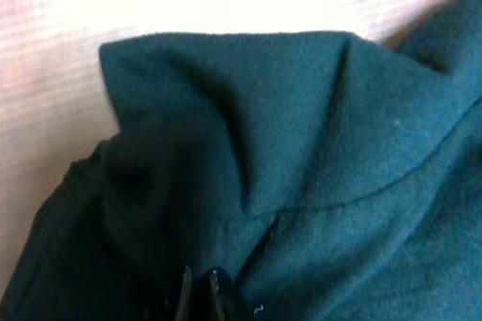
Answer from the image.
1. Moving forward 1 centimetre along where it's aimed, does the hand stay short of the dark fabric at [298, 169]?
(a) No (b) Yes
(b)
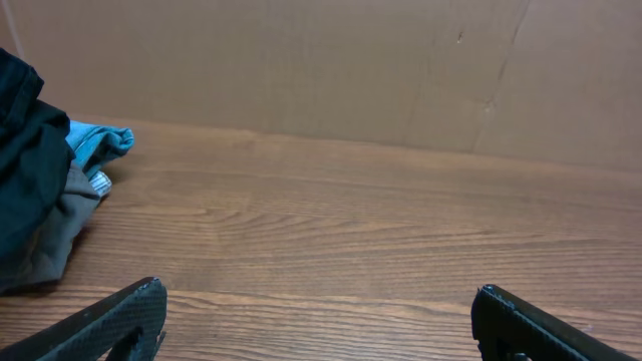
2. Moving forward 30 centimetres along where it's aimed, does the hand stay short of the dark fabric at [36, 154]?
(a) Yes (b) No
(b)
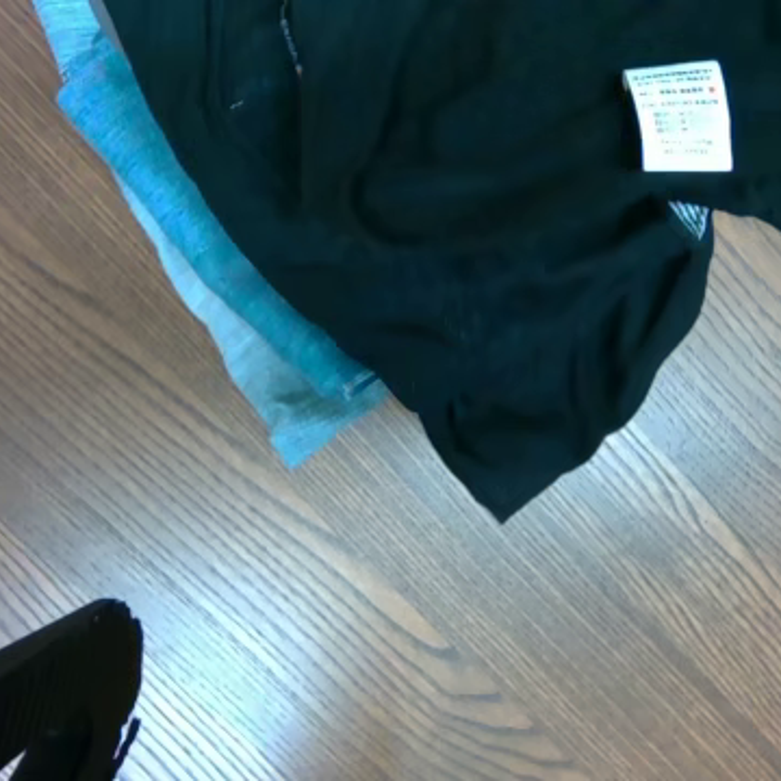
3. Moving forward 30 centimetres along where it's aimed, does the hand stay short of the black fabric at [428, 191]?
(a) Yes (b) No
(b)
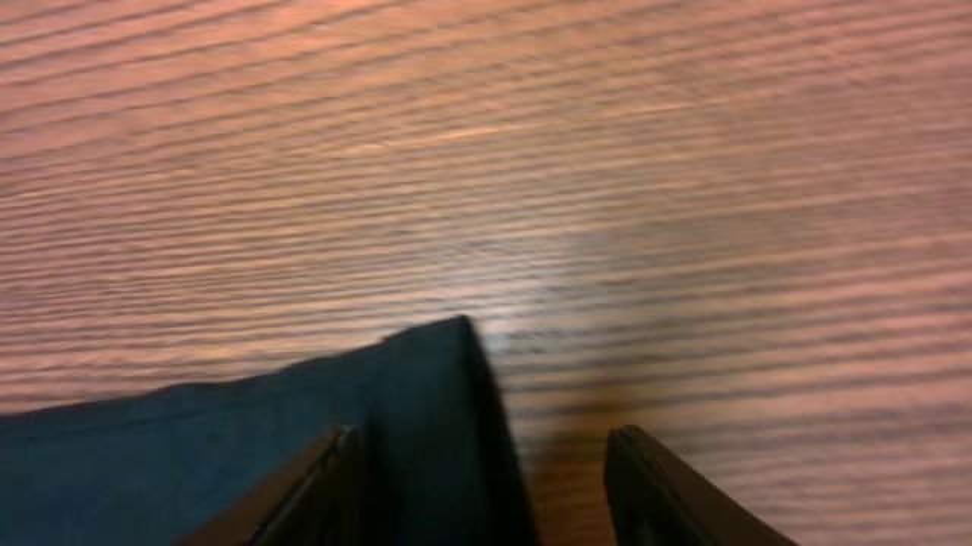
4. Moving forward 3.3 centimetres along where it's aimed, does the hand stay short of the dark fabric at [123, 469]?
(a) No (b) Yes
(a)
